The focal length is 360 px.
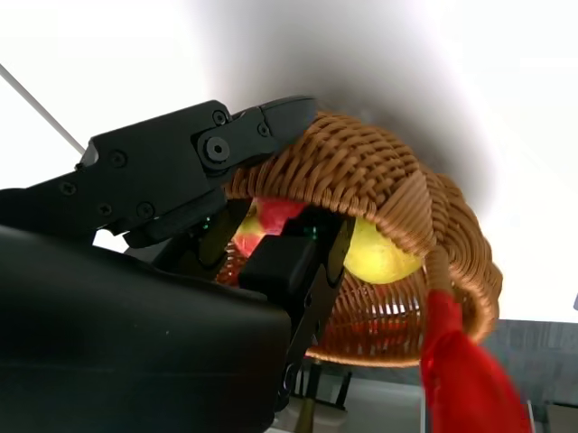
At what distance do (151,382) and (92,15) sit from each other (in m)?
0.200

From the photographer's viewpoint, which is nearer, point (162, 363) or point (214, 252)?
point (162, 363)

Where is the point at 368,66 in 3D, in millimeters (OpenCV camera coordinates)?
(37, -73, 170)

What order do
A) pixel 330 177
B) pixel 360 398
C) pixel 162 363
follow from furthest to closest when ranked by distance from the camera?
1. pixel 360 398
2. pixel 330 177
3. pixel 162 363

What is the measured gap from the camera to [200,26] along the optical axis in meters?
0.175

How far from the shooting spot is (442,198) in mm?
144

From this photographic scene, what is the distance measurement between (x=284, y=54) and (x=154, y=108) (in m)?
0.097

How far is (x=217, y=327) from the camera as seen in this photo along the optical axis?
0.067m

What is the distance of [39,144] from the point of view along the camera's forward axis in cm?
28.5

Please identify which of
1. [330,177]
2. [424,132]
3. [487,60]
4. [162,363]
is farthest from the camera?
[424,132]

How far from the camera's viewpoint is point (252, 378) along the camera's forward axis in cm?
7.6

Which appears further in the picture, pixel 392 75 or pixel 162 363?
pixel 392 75

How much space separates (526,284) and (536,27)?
20.2cm

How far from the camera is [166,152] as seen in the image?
8.0 centimetres

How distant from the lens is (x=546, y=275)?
0.258m

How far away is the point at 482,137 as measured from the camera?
185 mm

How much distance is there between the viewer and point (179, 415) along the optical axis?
0.212 feet

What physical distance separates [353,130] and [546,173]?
0.430 ft

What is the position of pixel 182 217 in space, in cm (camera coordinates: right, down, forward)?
(-2.6, 0.0, 8.5)

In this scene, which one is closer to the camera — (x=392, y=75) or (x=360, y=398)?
(x=392, y=75)

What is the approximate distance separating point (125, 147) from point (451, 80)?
151mm

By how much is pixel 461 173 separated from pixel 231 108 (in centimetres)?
14.0

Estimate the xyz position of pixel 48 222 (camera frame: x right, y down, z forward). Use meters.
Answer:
(-0.045, 0.001, 0.065)
